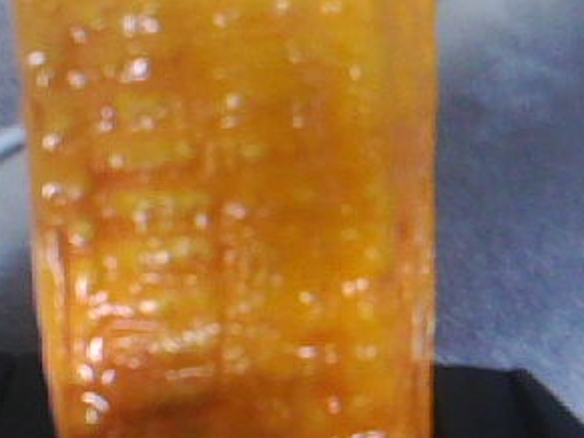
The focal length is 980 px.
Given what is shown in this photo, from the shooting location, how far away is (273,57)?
0.274 ft

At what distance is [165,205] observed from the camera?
84 millimetres

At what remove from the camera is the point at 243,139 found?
8.4 cm

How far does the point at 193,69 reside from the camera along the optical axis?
0.083m

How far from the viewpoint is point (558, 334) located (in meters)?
0.169

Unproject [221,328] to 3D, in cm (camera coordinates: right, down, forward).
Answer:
(-0.6, 0.9, 8.5)

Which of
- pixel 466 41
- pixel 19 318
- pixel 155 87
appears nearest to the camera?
pixel 155 87

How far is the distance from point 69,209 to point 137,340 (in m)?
0.013

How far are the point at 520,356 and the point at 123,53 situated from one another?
0.106m

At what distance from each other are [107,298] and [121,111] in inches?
0.64

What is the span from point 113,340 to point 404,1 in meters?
0.041

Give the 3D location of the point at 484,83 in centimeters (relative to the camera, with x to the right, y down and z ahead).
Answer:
(3.5, -2.5, 18.2)

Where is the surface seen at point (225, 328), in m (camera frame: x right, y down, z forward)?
(-0.006, 0.009, 0.085)

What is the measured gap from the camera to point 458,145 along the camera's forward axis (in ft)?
0.583

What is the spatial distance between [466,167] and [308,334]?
96mm

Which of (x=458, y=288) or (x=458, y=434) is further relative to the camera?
(x=458, y=288)

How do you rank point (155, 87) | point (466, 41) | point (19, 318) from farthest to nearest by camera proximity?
point (466, 41)
point (19, 318)
point (155, 87)

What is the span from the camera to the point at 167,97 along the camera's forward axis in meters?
0.083

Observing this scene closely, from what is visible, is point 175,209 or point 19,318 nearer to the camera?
point 175,209

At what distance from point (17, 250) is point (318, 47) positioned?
0.098 m

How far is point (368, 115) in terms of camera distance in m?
0.088

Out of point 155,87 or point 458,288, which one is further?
point 458,288

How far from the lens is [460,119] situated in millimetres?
180
